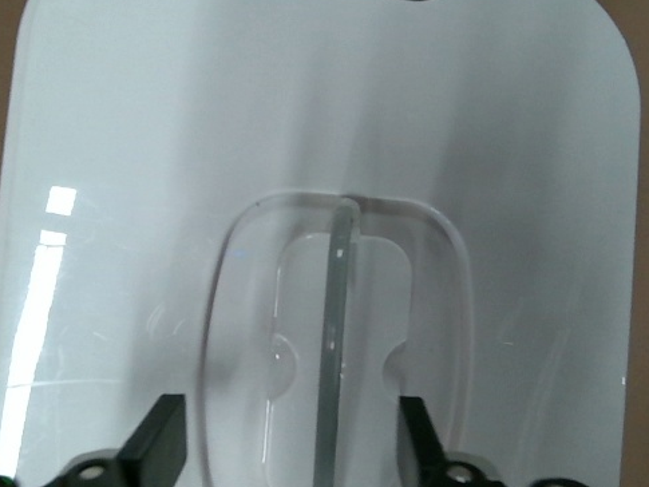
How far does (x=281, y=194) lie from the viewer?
0.631ft

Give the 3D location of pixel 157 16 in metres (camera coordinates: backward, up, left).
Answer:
(-0.181, 0.081, 0.060)

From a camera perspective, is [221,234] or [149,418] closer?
[149,418]

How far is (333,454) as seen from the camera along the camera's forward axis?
0.641ft

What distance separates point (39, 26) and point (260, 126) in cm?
8.3

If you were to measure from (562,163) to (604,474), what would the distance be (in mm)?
122

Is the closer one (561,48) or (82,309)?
(82,309)

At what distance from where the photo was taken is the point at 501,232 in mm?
205

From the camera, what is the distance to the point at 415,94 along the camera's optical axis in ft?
0.649

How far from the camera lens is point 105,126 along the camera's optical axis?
0.592ft

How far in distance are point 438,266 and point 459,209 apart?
0.024 m

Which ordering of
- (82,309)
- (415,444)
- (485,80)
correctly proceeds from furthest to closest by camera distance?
(485,80)
(82,309)
(415,444)

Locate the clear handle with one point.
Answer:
(332,351)

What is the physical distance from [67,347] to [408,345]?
124mm

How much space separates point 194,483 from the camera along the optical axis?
0.613 feet

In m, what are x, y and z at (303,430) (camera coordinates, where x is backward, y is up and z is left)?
(-0.195, -0.069, 0.008)

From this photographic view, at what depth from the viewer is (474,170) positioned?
0.668 ft

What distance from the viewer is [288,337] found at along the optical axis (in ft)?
0.636
